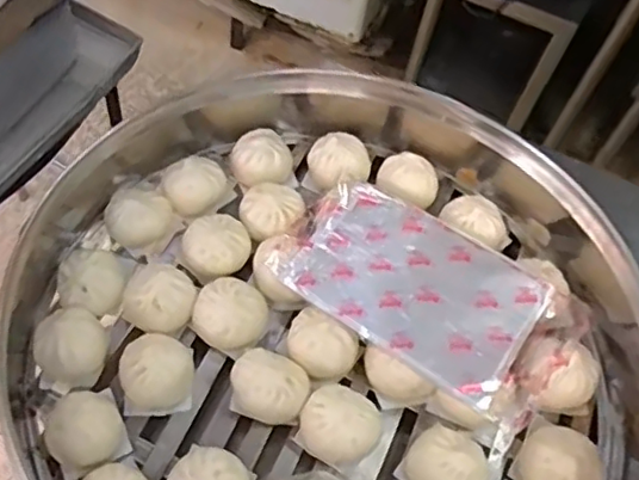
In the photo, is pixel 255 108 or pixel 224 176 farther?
pixel 255 108

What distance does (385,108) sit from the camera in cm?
83.2

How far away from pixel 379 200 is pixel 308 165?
105 mm

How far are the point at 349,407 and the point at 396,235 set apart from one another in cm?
17.9

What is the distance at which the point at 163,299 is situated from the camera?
0.625 metres

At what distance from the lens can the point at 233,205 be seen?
2.454 feet

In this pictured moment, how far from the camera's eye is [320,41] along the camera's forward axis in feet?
6.925

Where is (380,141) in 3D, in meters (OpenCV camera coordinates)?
(0.069, -0.115, 0.836)

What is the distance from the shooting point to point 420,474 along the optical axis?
1.918ft

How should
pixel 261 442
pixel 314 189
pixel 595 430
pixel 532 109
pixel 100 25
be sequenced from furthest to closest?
pixel 532 109 > pixel 100 25 > pixel 314 189 > pixel 595 430 > pixel 261 442

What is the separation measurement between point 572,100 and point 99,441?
4.919 feet

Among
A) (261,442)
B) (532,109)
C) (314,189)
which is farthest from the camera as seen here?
(532,109)

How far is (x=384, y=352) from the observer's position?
626mm

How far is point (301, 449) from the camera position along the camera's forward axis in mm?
603

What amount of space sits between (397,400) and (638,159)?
176.8 cm

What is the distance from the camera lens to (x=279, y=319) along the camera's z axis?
676mm

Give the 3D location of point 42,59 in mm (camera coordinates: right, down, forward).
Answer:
(-371, -243, 888)

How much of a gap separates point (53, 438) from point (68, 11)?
24.26 inches

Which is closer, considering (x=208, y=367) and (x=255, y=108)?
(x=208, y=367)

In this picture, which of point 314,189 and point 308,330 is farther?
point 314,189

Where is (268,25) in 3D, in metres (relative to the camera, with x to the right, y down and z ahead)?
(-0.164, -0.669, 2.179)

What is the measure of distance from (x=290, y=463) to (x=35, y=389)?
24.3 cm

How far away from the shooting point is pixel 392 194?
75.0 centimetres
